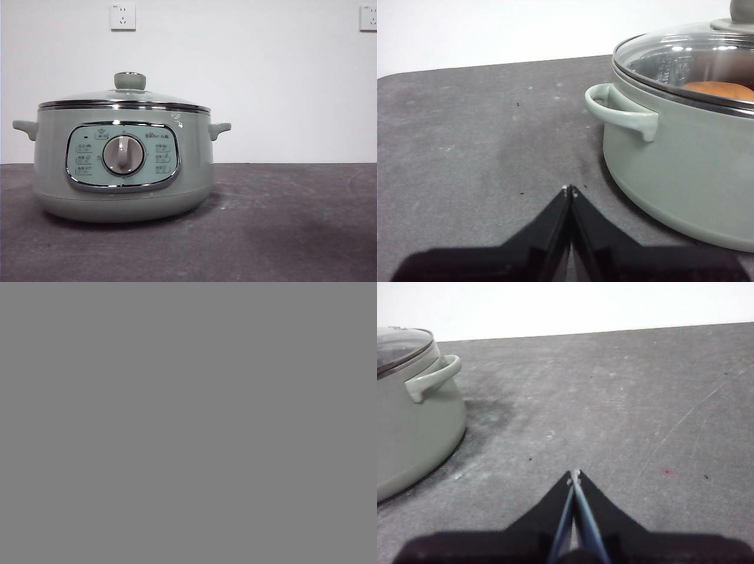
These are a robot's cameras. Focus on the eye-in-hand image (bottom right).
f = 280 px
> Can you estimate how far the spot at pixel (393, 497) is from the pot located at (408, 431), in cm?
approx 8.8 cm
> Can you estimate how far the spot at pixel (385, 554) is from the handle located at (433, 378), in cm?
approx 17.1 cm
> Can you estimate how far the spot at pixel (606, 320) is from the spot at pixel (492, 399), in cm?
approx 41.0 cm
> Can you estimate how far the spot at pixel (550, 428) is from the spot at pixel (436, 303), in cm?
approx 68.2 cm
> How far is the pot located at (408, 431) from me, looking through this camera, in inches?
11.5 in, roughly.
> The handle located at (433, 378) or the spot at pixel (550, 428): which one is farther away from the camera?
The spot at pixel (550, 428), by depth.
